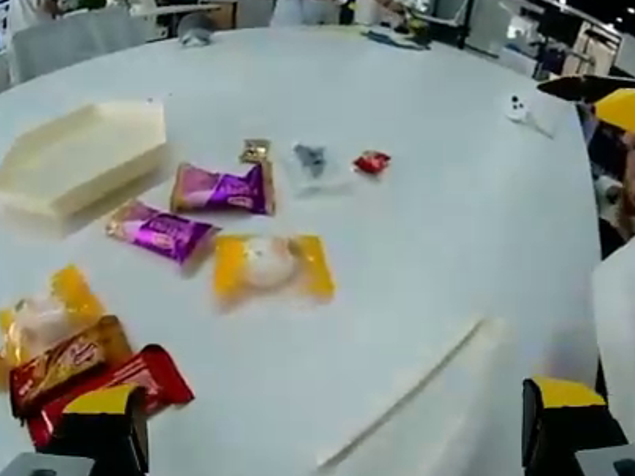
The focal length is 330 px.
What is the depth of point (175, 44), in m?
0.773
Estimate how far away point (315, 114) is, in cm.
42.0
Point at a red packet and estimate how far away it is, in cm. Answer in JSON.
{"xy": [150, 369], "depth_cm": 13.6}
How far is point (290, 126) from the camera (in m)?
0.382
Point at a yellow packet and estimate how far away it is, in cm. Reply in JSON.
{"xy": [251, 262], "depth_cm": 19.1}
